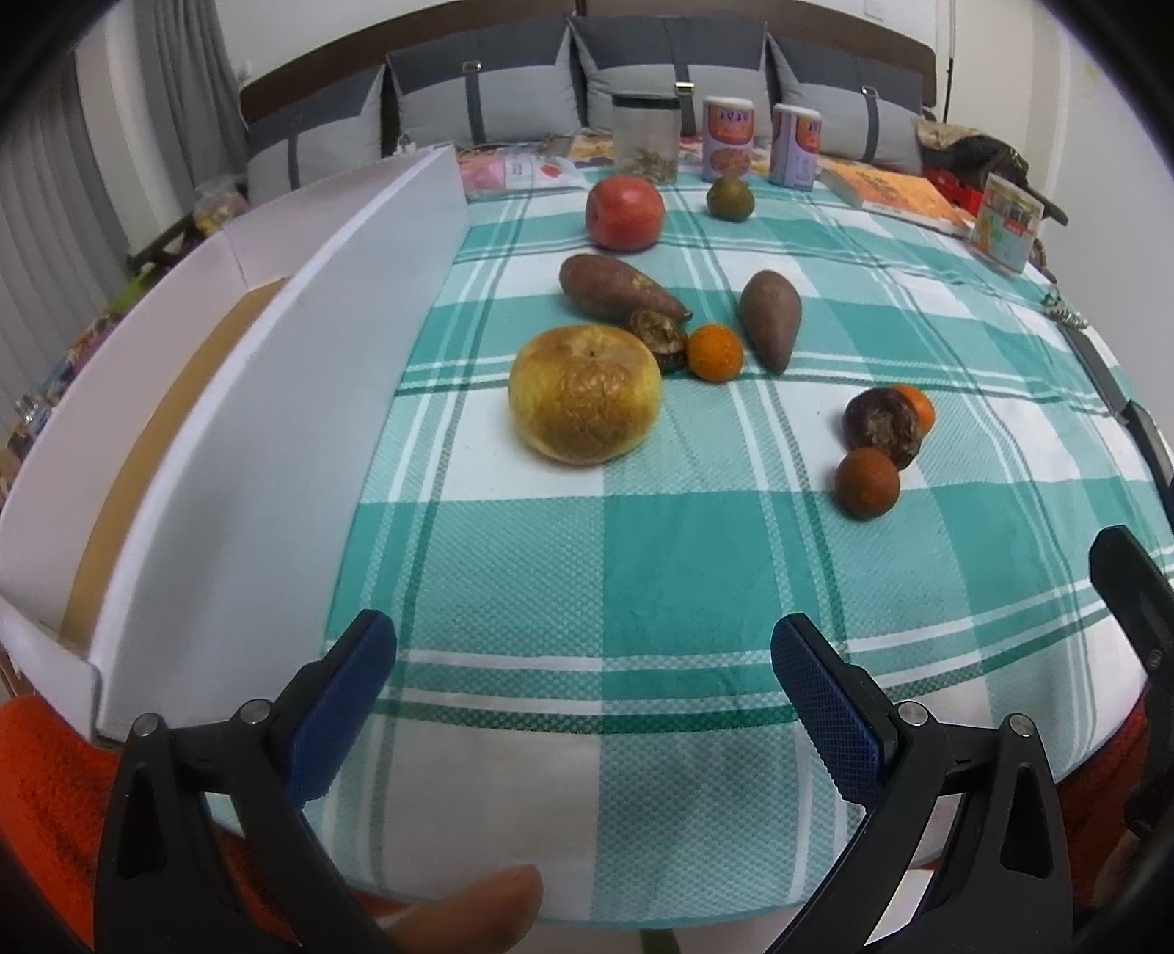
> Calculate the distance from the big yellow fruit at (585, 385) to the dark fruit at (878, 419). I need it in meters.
0.143 meters
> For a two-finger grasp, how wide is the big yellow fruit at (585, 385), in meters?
0.064 meters
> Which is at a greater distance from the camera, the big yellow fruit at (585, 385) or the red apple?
the red apple
